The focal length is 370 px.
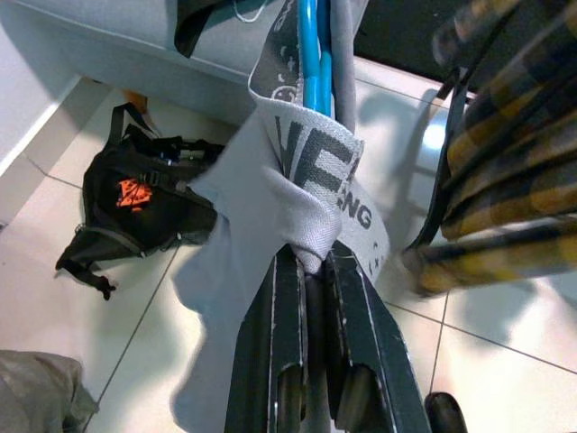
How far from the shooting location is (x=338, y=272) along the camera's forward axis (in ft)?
0.264

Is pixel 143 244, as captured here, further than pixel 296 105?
Yes

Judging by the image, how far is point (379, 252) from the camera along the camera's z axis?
16.1cm

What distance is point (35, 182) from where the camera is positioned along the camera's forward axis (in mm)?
837

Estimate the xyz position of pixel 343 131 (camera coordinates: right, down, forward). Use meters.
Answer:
(0.013, -0.020, 0.088)

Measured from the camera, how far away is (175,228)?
0.780 metres

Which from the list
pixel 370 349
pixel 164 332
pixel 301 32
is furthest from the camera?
pixel 164 332

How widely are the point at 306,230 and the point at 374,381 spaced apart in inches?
1.38

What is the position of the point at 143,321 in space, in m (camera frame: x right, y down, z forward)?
(-0.306, 0.221, 0.765)

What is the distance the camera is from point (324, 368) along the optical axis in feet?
0.248

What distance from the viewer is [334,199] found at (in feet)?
0.298

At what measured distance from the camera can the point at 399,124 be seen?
101.0 centimetres

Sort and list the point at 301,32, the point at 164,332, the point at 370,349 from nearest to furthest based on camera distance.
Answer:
1. the point at 370,349
2. the point at 301,32
3. the point at 164,332

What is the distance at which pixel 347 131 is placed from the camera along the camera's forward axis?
0.292 ft

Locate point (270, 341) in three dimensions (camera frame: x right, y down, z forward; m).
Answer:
(-0.003, 0.023, 0.067)

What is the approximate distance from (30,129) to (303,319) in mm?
937

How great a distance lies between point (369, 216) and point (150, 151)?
80.1 cm

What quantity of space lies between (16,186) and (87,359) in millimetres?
408

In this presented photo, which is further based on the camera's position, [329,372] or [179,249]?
[179,249]

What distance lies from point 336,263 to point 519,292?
927 millimetres

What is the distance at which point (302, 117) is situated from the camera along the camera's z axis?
0.088m

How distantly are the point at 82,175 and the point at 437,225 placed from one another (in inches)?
33.28
